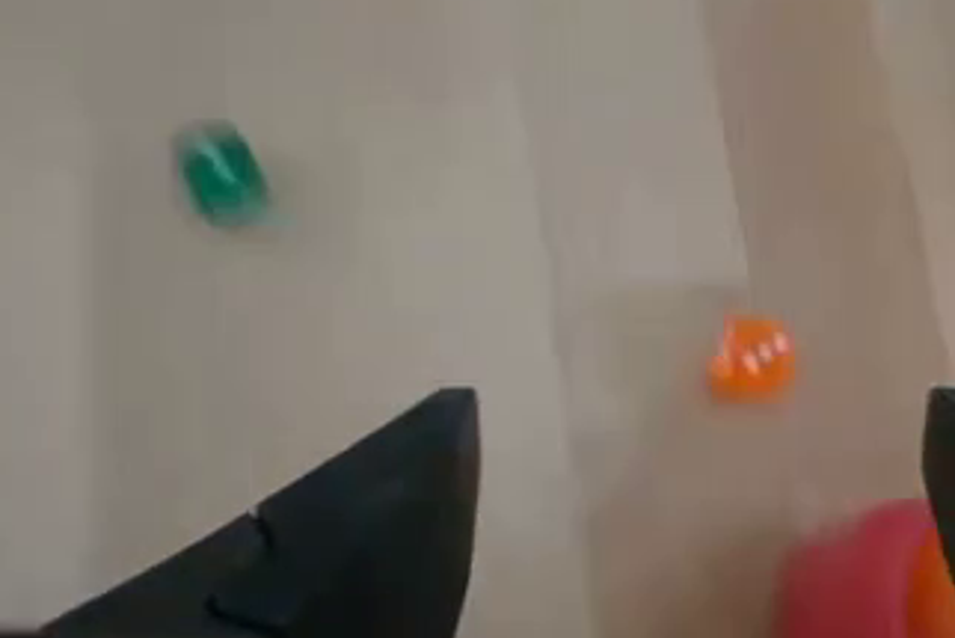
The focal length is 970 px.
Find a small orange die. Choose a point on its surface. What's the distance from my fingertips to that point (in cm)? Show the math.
Where the fingertips would meet: at (718, 433), depth ≈ 10.9 cm
Small orange die: at (751, 366), depth ≈ 21.3 cm
Forward = object depth − fingertip depth = 21.3 − 10.9 = 10.4 cm
Right of the fingertips ≈ 1.7 cm
Down from the fingertips ≈ 0.3 cm
Straight-line distance = √(forward² + right² + down²) = √(10.4² + 1.7² + 0.3²) = 10.5 cm
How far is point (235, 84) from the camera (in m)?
0.21
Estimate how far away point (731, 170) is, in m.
0.23
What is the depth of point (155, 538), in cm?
18.0
